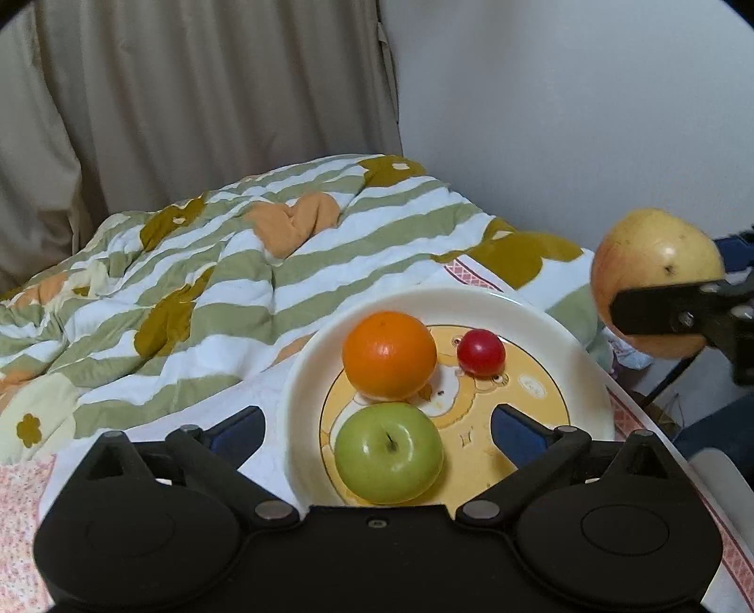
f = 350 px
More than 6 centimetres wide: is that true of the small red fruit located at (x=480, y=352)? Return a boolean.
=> False
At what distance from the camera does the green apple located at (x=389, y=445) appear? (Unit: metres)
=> 0.156 metres from the camera.
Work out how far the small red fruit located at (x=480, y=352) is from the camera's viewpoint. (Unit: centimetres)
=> It's about 22.1 centimetres away.
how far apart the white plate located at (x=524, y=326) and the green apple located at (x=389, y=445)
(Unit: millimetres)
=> Estimated: 142 millimetres.
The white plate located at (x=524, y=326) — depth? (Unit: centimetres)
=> Roughly 23.9 centimetres.
